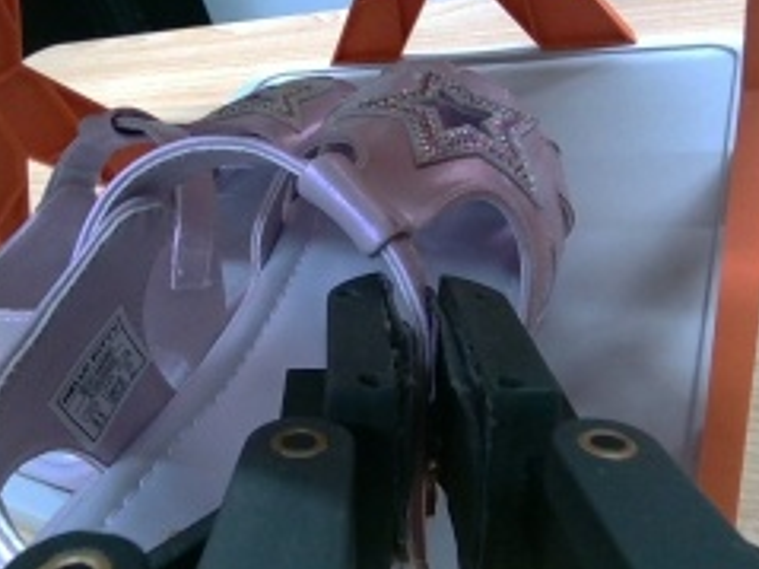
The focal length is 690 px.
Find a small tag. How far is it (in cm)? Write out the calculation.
Pixel: (106, 373)
Edges: (73, 423), (131, 332)
Apparent size = √((131 - 73)² + (423 - 332)²) = 108 px
Real size ≈ 2.4 cm
Depth = focal length × real size / apparent size = 690 × 2.4 / 108 = 15.3 cm
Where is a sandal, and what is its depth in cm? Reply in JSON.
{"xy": [363, 220], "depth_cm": 10.3}
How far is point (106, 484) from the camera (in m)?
0.156
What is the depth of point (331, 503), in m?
0.061
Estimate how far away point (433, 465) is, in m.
0.092
